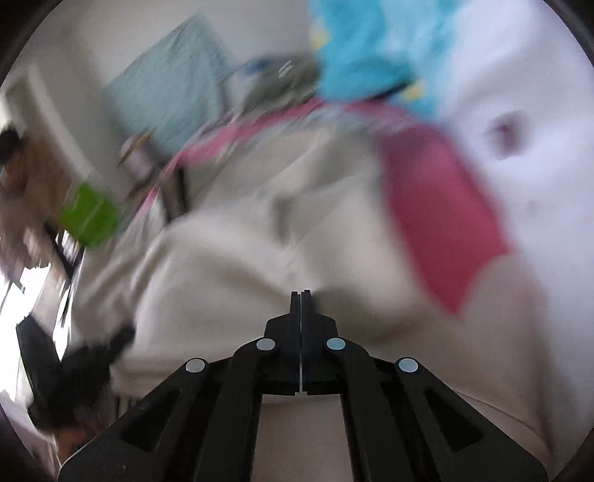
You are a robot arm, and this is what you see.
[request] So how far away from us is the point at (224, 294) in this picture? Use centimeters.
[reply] 14.6 centimeters
